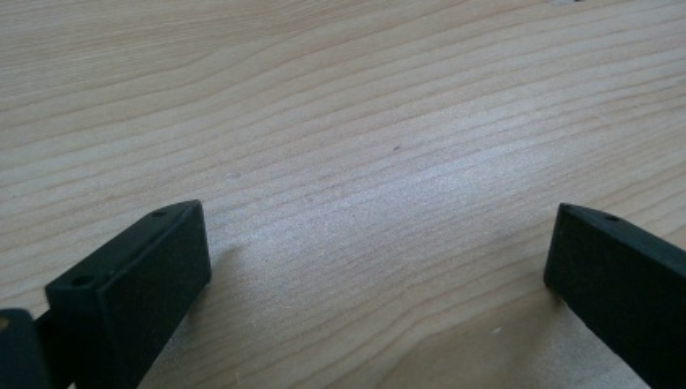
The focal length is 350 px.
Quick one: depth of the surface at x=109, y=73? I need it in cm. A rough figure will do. 14 centimeters
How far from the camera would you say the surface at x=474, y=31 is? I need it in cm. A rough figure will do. 16 centimeters
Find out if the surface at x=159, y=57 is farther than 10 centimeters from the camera yes
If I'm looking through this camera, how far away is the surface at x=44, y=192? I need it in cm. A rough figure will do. 12 centimeters
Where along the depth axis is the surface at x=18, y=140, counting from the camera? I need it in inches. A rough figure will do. 5 inches
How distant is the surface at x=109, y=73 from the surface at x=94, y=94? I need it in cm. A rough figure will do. 1 centimeter
